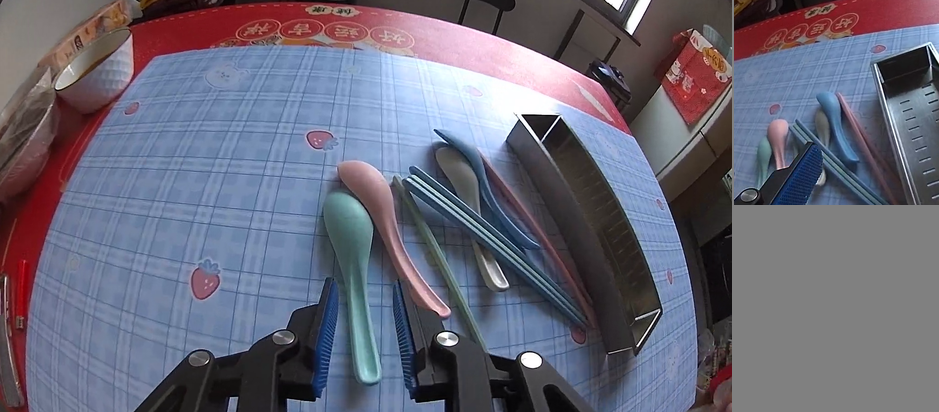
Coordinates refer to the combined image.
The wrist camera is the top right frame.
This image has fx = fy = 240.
> The spot at 753,70 — depth?
around 59.0 centimeters
> Looking at this photo, would you say the spot at 843,8 is nearer to the camera than the spot at 784,68?
no
> Camera-to-spot at 872,189 range?
around 27.2 centimeters
> How far back from the lens is the spot at 893,7?
around 51.8 centimeters
